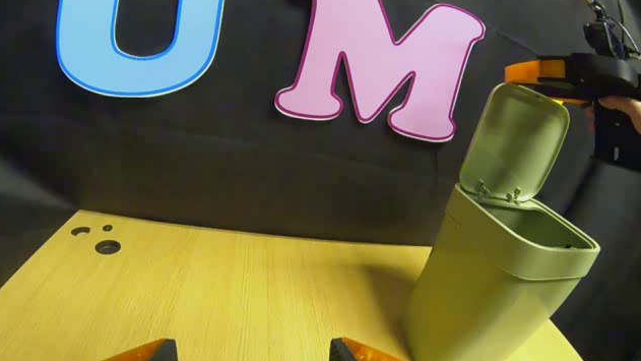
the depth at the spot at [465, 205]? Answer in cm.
I'd say 41.2 centimetres.
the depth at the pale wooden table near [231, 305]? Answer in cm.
I'd say 48.3 centimetres.
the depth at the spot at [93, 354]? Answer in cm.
I'd say 29.5 centimetres.
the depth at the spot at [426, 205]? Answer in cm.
I'd say 70.1 centimetres.
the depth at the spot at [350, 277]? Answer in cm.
I'd say 64.7 centimetres.
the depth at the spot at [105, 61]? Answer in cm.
I'd say 41.1 centimetres.
